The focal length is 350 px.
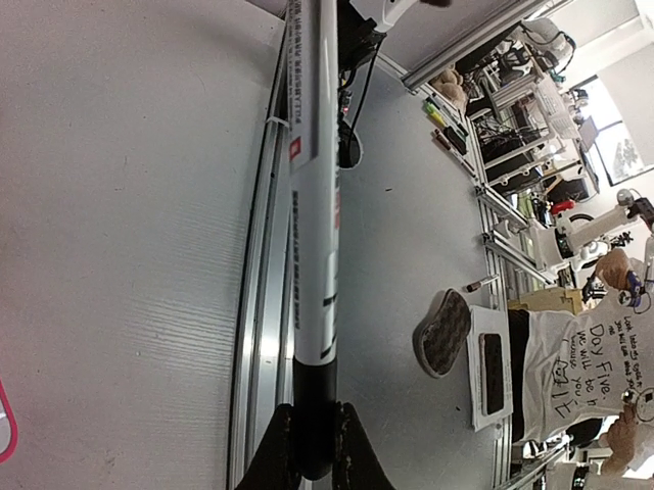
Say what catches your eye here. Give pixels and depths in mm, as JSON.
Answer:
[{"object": "white marker", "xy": [311, 203], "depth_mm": 68}]

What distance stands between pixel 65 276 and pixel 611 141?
5.31 metres

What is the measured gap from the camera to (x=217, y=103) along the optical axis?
39.9cm

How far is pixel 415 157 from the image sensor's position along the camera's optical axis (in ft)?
2.00

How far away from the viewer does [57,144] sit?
26.8 centimetres

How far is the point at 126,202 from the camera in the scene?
301 mm

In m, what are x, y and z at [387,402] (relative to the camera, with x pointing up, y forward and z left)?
(-0.208, 0.404, -0.088)

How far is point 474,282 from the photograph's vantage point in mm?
611

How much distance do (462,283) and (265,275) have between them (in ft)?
1.27

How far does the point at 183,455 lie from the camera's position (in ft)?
0.85

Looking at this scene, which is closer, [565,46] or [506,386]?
[506,386]

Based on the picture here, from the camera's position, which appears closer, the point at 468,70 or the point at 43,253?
the point at 43,253

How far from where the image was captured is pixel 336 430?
7.9cm

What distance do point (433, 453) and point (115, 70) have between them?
657 mm

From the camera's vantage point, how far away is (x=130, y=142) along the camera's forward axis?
12.53 inches

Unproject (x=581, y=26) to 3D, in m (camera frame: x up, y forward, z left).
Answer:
(2.763, 3.008, -3.421)

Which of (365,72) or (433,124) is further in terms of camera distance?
(433,124)

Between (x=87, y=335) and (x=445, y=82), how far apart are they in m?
1.39
